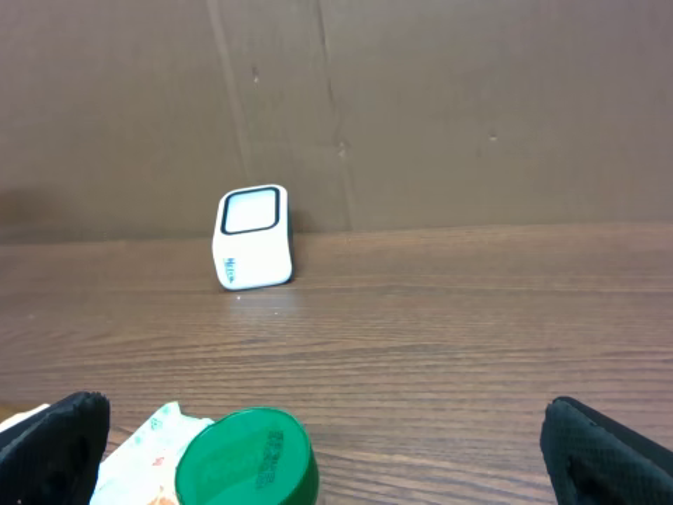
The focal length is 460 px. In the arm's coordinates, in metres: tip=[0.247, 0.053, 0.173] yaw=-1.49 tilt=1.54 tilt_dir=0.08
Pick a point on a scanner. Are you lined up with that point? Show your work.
Scanner: pixel (255, 237)
Where the gripper would land if lowered vertically: below the picture
Offset right in the picture: about -0.105 m
Offset up in the picture: about 0.407 m
Picture right, in the arm's axes = (cos(yaw), sin(yaw)) = (cos(-1.49), sin(-1.49)) = (0.081, -0.997)
Picture up, in the arm's axes = (-sin(yaw), cos(yaw)) = (0.997, 0.081)
Move = offset right * picture right + offset up * picture up = -0.105 * (0.081, -0.997) + 0.407 * (0.997, 0.081) = (0.397, 0.138) m
Goal = tip + move = (0.247, 0.053) + (0.397, 0.138) = (0.644, 0.191) m
Length of the move = sqrt(0.397^2 + 0.138^2) = 0.420 m
Lined up (within 0.02 m)? 0.420 >= 0.02, so no
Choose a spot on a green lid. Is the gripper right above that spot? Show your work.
Green lid: pixel (246, 459)
Where the gripper would land if lowered vertically: below the picture
Offset right in the picture: about -0.055 m
Offset up in the picture: about 0.080 m
Picture right, in the arm's axes = (cos(yaw), sin(yaw)) = (cos(-1.49), sin(-1.49)) = (0.081, -0.997)
Picture up, in the arm's axes = (-sin(yaw), cos(yaw)) = (0.997, 0.081)
Move = offset right * picture right + offset up * picture up = -0.055 * (0.081, -0.997) + 0.080 * (0.997, 0.081) = (0.075, 0.061) m
Goal = tip + move = (0.247, 0.053) + (0.075, 0.061) = (0.322, 0.114) m
Length of the move = sqrt(0.075^2 + 0.061^2) = 0.097 m
Lined up (within 0.02 m)? 0.097 >= 0.02, so no
